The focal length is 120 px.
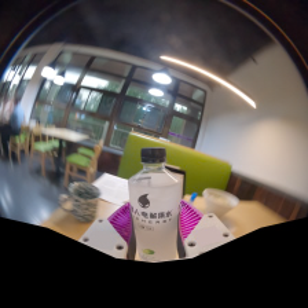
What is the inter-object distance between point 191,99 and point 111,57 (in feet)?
8.116

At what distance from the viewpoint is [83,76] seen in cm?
222.4

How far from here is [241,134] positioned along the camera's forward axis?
4.404 feet

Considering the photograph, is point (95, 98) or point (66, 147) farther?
point (95, 98)

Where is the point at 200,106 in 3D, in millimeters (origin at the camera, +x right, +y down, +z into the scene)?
(1226, -1267, 2920)

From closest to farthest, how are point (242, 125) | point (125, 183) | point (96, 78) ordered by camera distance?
point (125, 183) < point (242, 125) < point (96, 78)

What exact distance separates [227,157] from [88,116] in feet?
9.957

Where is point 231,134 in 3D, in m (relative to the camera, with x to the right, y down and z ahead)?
(1.190, -0.298, 1.566)

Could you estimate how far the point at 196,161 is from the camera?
128.9 centimetres

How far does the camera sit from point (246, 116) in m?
1.254

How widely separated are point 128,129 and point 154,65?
72.23 inches

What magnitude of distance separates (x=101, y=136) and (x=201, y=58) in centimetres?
293.3

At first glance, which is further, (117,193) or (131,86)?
(131,86)

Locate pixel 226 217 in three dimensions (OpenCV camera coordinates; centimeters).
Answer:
(36.5, 33.0, 46.3)

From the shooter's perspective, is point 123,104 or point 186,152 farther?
point 123,104

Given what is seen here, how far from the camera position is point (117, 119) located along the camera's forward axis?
2.695 m

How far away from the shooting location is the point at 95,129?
2.624 meters

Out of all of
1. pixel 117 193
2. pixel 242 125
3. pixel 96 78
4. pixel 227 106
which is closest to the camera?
pixel 117 193

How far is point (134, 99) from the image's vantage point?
8.872ft

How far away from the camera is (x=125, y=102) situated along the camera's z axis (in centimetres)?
267.7

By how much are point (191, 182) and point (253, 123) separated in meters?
1.137

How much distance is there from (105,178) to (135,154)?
63.4cm

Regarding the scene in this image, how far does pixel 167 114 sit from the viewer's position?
284.9 centimetres
